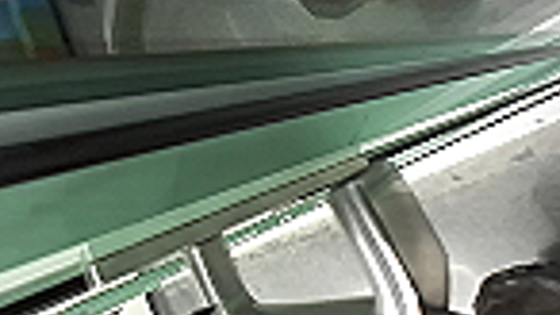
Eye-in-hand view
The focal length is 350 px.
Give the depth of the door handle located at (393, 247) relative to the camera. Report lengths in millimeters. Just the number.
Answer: 124
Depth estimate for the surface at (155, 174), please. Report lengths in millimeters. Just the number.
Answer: 114
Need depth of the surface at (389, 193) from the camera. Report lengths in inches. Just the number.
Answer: 5
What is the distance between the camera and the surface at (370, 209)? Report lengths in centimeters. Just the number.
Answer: 13
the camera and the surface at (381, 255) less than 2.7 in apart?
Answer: Nope.
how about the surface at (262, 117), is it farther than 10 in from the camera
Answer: Nope.
